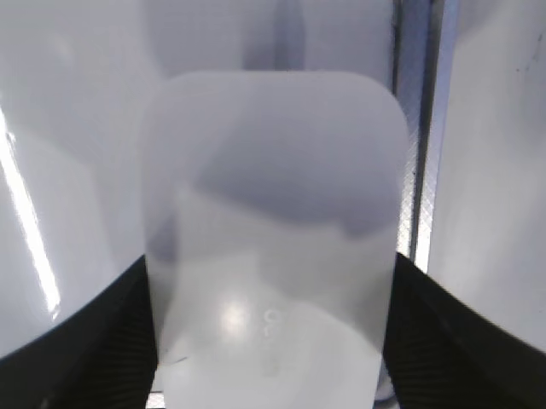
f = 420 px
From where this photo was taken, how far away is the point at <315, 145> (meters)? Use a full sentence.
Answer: The distance between the lens and the point at <315, 145> is 0.093 meters.
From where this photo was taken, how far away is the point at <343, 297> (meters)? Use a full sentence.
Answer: The distance between the lens and the point at <343, 297> is 0.104 meters.
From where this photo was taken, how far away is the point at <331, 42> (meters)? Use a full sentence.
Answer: The distance between the lens and the point at <331, 42> is 0.134 meters.
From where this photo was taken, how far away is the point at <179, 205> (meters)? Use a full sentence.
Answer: The distance between the lens and the point at <179, 205> is 0.096 meters.
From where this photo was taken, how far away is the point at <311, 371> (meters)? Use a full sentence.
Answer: The distance between the lens and the point at <311, 371> is 0.111 meters.
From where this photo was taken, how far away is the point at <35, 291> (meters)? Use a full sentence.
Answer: The distance between the lens and the point at <35, 291> is 0.177 meters.
